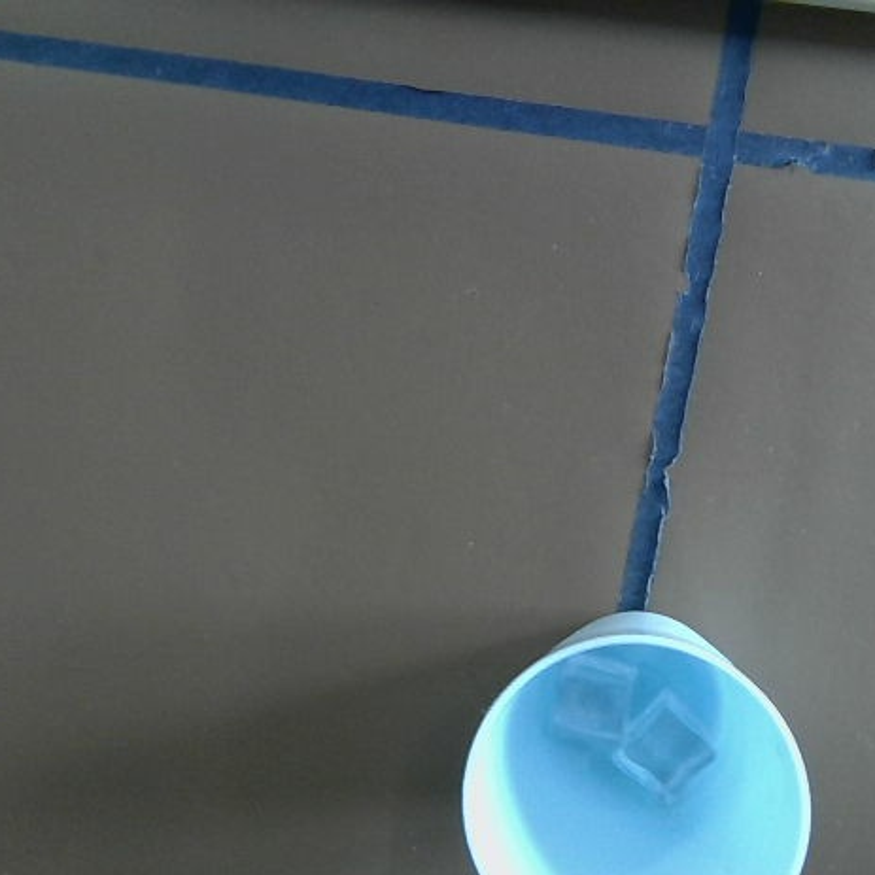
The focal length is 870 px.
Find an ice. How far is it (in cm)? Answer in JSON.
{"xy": [668, 751], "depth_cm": 26.5}
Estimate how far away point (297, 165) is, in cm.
28.7
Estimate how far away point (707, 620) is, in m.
0.272
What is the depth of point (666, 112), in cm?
27.2
